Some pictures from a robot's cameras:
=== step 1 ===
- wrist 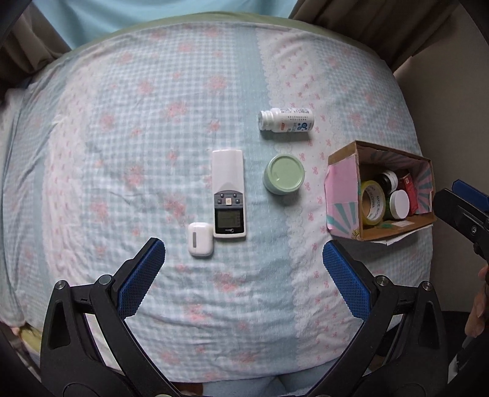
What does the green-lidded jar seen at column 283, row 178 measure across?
Approximately 76mm.

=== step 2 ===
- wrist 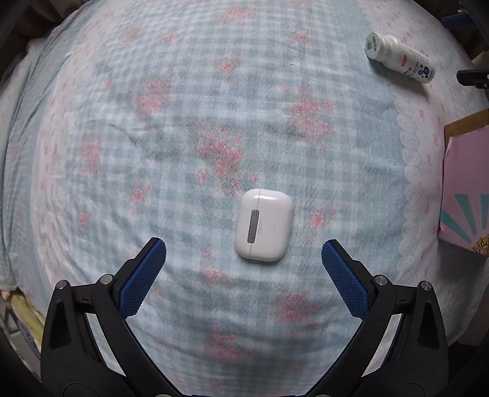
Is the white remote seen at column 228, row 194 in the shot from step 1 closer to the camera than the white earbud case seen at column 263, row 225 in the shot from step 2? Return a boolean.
False

